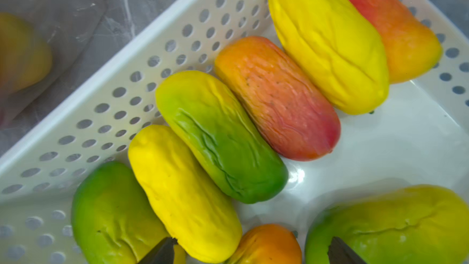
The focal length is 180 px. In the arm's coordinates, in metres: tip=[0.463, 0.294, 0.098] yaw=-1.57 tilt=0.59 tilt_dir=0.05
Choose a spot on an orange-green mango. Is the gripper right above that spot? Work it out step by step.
Orange-green mango: pixel (259, 262)
Spot straight below the gripper: (255, 212)
Error right in the image ≈ 0.004 m
Error up in the image ≈ -0.022 m
Image right, in the arm's axes = (cos(yaw), sin(yaw)) = (cos(-1.57), sin(-1.57)) = (0.001, -1.000)
Image up, in the arm's axes = (-sin(yaw), cos(yaw)) = (1.000, 0.001)
Move = error right × image right + error up × image up = 0.004 × (0.001, -1.000) + (-0.022) × (1.000, 0.001) = (-0.022, -0.004) m
Goal = tip + move = (0.463, 0.294) + (-0.022, -0.004) = (0.441, 0.290) m
Length of the move = √((-0.022)² + (-0.004)²) = 0.022 m
Lined up (within 0.02 m)? 0.022 ≥ 0.02, so no
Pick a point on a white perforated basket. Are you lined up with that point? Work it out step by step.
White perforated basket: pixel (83, 132)
Spot straight below the gripper: (255, 212)
Error right in the image ≈ -0.116 m
Error up in the image ≈ 0.060 m
Image right, in the arm's axes = (cos(yaw), sin(yaw)) = (cos(-1.57), sin(-1.57)) = (0.001, -1.000)
Image up, in the arm's axes = (-sin(yaw), cos(yaw)) = (1.000, 0.001)
Move = error right × image right + error up × image up = -0.116 × (0.001, -1.000) + 0.060 × (1.000, 0.001) = (0.060, 0.116) m
Goal = tip + move = (0.463, 0.294) + (0.060, 0.116) = (0.523, 0.410) m
Length of the move = √(0.060² + 0.116²) = 0.131 m
Lined up (within 0.02 m)? 0.131 ≥ 0.02, so no
